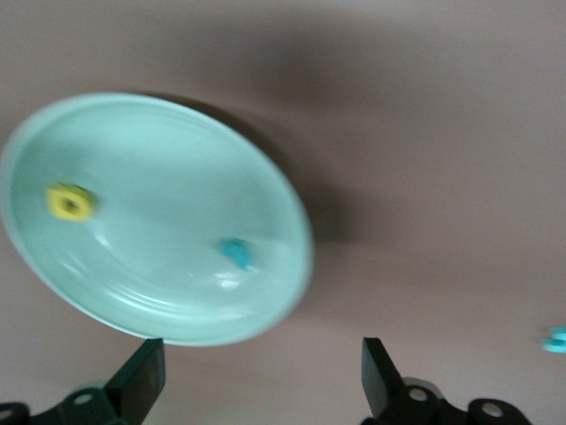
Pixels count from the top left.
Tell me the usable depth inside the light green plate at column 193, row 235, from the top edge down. 0.024 m
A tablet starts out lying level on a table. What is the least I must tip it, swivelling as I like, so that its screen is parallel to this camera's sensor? 33°
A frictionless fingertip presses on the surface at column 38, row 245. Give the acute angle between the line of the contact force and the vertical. 47°
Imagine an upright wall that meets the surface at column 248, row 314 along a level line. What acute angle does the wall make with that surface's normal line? 50°
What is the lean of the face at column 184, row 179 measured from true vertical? 88°
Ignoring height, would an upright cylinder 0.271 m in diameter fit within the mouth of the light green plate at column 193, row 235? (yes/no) No
